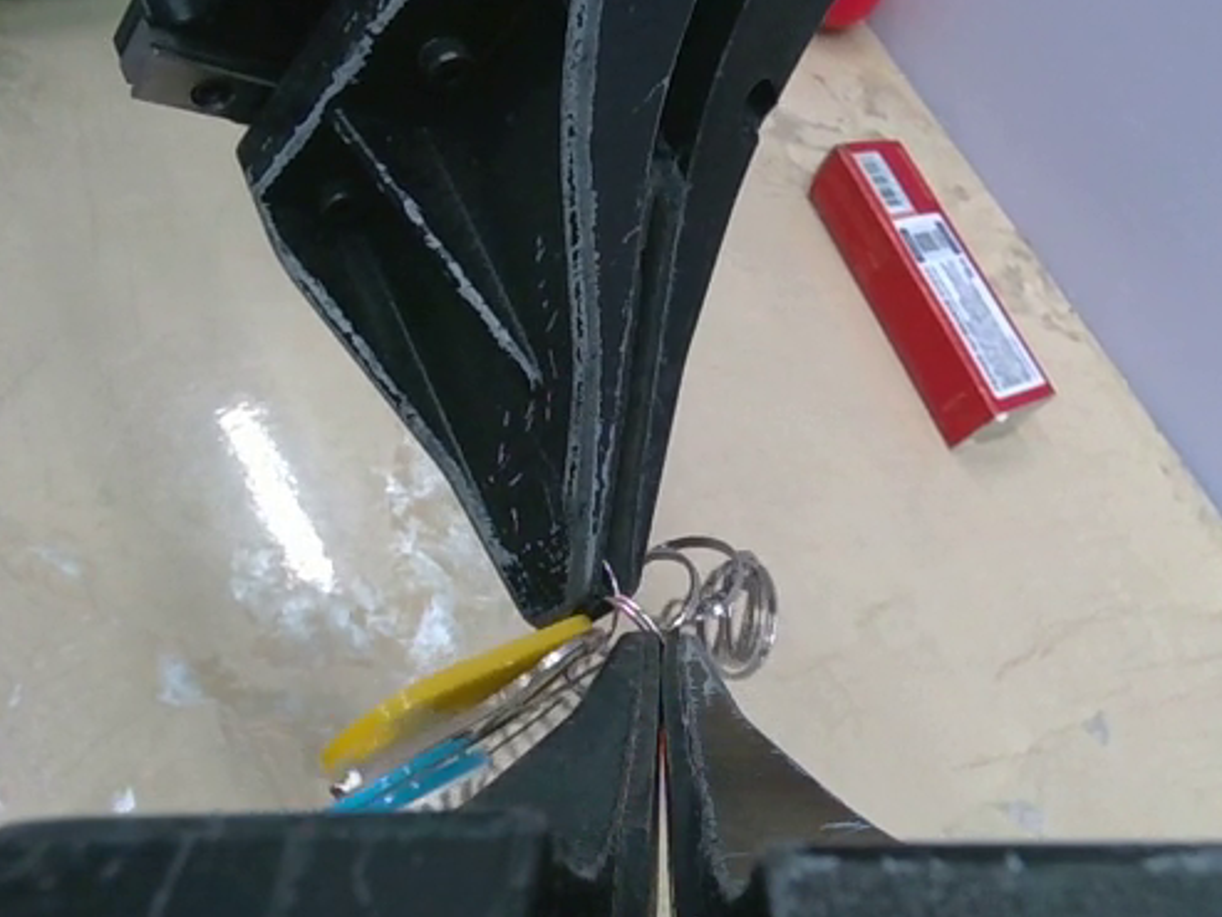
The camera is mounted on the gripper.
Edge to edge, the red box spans 6.2cm.
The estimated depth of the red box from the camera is 52.5cm.
